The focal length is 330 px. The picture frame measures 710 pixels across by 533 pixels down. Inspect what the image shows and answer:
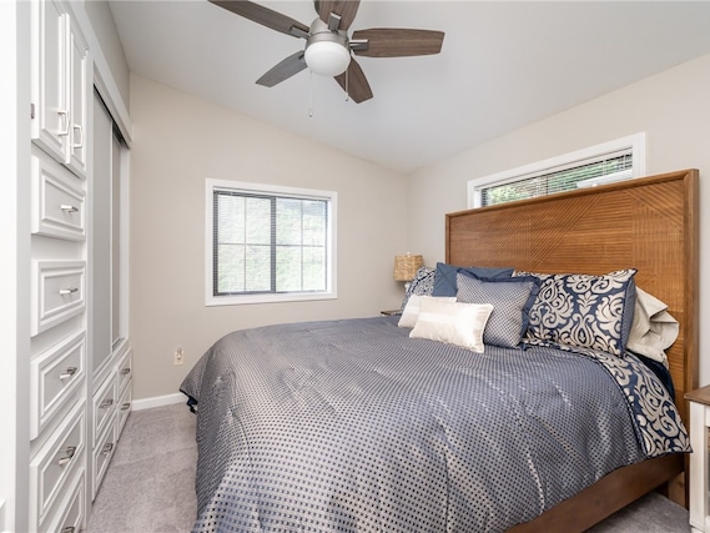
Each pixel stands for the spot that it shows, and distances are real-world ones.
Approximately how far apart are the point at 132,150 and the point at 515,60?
300 cm

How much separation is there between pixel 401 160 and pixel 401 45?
206 cm

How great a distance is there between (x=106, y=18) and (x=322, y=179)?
6.85ft

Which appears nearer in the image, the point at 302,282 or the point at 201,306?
the point at 201,306

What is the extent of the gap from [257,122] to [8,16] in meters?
2.58

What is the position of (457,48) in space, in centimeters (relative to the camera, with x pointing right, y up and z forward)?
(62, 134, 205)

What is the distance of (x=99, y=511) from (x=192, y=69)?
9.86 ft

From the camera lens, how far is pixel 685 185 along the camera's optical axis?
1.75 m

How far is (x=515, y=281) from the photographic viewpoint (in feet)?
7.01

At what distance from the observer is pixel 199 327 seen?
3.06 metres

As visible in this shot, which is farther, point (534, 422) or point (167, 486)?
point (167, 486)

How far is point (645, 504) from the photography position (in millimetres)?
1738

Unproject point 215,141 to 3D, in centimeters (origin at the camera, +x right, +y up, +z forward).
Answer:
(-134, 119, 313)

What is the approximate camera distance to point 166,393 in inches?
116

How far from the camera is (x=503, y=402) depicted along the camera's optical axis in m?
1.21

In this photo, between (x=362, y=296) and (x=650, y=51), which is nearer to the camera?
(x=650, y=51)

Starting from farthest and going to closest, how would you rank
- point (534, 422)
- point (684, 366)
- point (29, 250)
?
point (684, 366)
point (534, 422)
point (29, 250)

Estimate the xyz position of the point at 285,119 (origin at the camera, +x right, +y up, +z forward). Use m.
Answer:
(-0.69, 1.44, 3.22)

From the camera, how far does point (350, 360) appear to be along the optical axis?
1.59m

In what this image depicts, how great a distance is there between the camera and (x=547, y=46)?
75.2 inches

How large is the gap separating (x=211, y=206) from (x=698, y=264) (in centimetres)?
346

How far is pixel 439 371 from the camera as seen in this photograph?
142 centimetres

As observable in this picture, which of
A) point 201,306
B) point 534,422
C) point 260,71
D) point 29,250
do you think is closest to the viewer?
point 29,250
